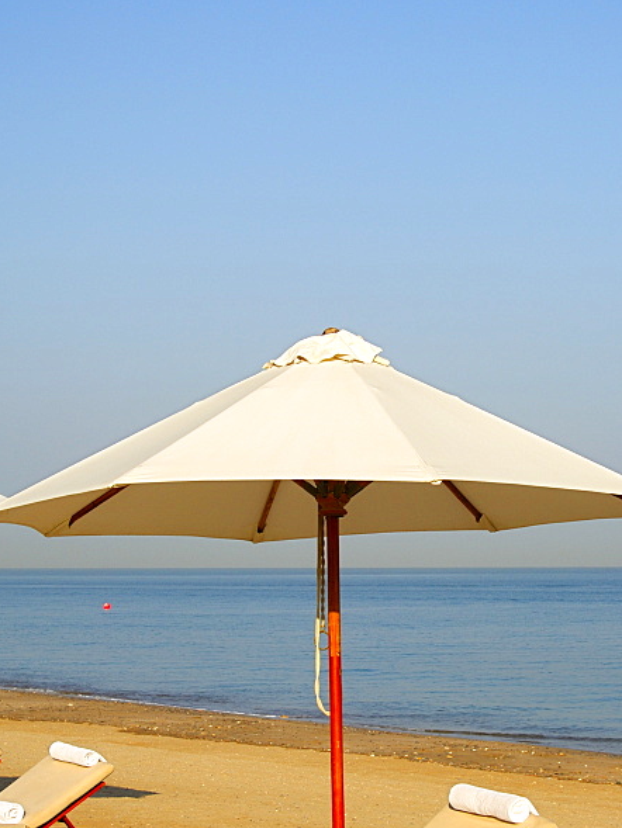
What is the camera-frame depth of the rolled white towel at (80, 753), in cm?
823.8
